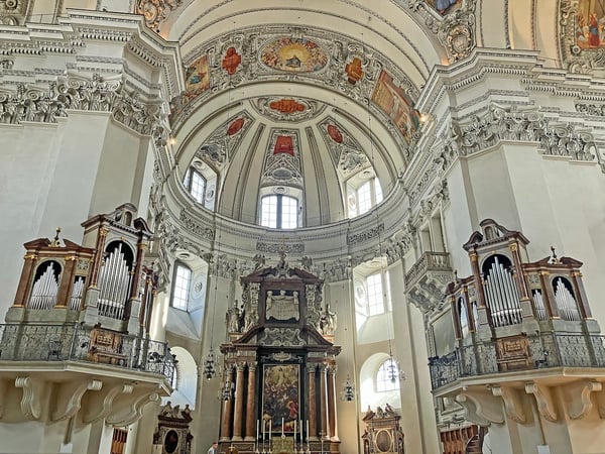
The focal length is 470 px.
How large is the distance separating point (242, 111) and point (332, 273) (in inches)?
290

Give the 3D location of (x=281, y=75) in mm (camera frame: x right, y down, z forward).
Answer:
(-759, -5570, 17203)

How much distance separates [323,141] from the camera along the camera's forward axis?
19969 mm

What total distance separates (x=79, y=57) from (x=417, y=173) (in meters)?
9.71

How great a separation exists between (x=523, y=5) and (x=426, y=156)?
178 inches

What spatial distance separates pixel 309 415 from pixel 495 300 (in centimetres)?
822

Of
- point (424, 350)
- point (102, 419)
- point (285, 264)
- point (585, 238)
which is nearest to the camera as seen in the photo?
point (102, 419)

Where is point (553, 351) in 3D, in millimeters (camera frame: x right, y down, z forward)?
(4197, 2086, 7852)

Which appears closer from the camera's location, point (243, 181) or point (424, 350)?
point (424, 350)

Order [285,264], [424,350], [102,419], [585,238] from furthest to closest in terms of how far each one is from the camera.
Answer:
1. [285,264]
2. [424,350]
3. [585,238]
4. [102,419]

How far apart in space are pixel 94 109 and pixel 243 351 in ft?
28.7

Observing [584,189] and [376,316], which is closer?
[584,189]

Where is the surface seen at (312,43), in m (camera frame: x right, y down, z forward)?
(0.33, -6.30, 16.14)

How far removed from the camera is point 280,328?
1587 cm

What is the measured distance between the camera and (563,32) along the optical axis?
1251 centimetres

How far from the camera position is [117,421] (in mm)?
8266

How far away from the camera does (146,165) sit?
10.4 m

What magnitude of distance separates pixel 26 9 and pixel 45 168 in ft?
15.4

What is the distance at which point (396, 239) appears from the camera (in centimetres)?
1641

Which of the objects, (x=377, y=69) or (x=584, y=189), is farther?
(x=377, y=69)

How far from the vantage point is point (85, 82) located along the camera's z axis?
1004cm

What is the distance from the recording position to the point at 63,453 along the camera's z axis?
294 inches

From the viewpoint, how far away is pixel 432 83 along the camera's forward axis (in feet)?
38.5
